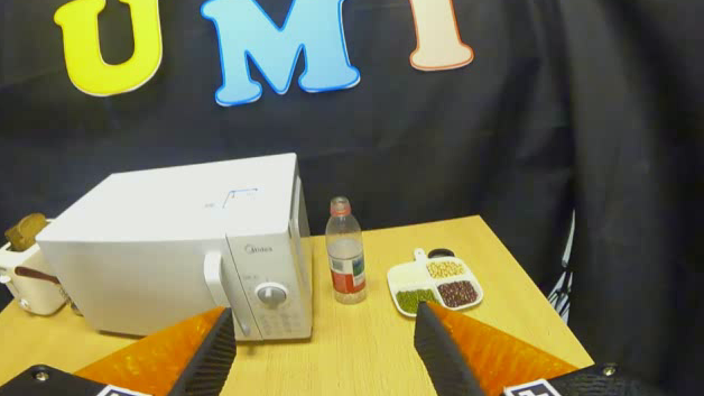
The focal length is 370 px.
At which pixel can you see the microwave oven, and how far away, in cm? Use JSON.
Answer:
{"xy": [183, 257], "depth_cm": 42.8}

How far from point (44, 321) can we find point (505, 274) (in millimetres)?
950

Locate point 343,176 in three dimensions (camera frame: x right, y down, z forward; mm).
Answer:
(-19, -56, 841)

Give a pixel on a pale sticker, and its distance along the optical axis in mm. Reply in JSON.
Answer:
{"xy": [241, 196], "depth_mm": 501}

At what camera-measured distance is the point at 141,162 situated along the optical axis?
0.766 m

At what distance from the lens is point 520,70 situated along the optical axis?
2.503ft

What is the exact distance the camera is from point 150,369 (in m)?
0.089

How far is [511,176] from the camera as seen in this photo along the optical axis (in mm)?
842

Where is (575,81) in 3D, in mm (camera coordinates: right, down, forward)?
(514, -279, 655)

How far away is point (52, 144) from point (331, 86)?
76.5 cm

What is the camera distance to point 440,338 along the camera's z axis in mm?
120

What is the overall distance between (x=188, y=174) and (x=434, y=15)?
669 millimetres

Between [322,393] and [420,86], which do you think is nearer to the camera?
[322,393]

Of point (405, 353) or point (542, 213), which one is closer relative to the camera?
point (405, 353)

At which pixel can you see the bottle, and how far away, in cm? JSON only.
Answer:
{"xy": [346, 267], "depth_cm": 57.4}

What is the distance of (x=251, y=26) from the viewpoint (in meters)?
0.690

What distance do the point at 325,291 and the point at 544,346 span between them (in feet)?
1.319

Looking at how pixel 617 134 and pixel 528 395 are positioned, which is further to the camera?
pixel 617 134

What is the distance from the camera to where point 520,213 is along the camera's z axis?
0.860 metres

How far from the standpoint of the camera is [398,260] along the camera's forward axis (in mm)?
712
